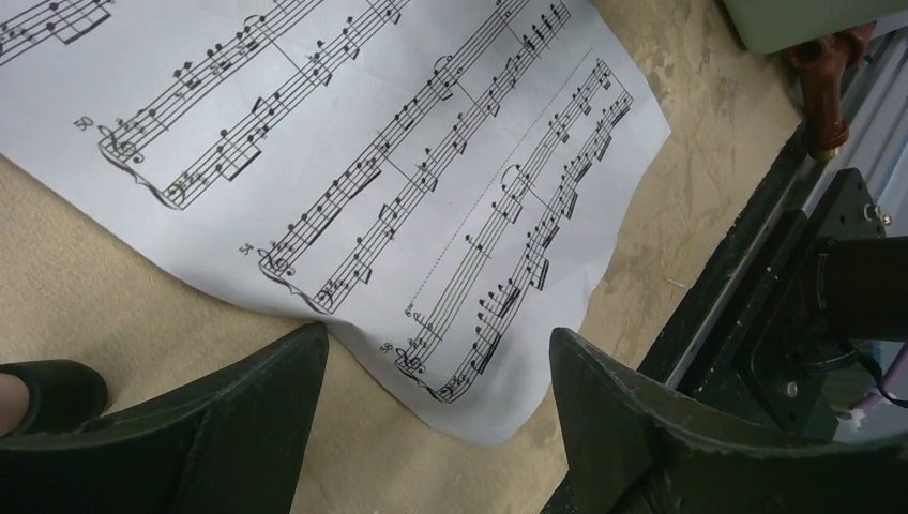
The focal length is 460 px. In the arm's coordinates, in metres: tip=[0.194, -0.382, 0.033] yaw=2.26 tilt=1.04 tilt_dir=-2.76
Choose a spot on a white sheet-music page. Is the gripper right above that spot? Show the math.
White sheet-music page: pixel (353, 161)
Where the gripper would land: (410, 333)
Offset right in the picture ≈ -0.024 m
Offset up in the picture ≈ 0.060 m
Picture right, in the arm's axes = (cos(yaw), sin(yaw)) = (cos(2.26), sin(2.26)) = (-0.636, 0.772)
Picture up, in the arm's axes = (-sin(yaw), cos(yaw)) = (-0.772, -0.636)
Move = offset right · picture right + offset up · picture up = -0.024 · (-0.636, 0.772) + 0.060 · (-0.772, -0.636) = (-0.031, -0.057) m
Goal = tip + move = (0.194, -0.382) + (-0.031, -0.057) = (0.163, -0.439) m
Length of the move = √((-0.031)² + (-0.057)²) = 0.065 m
Lined up (within 0.02 m)? 0.065 ≥ 0.02, so no
